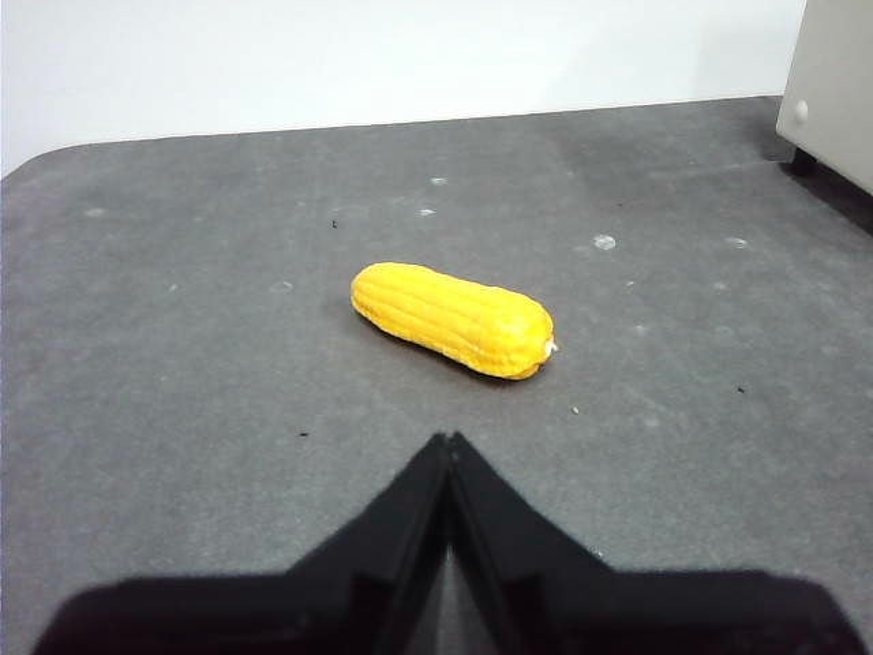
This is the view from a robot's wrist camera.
estimated width of the yellow corn cob	4 centimetres
the yellow corn cob observed depth	30 centimetres
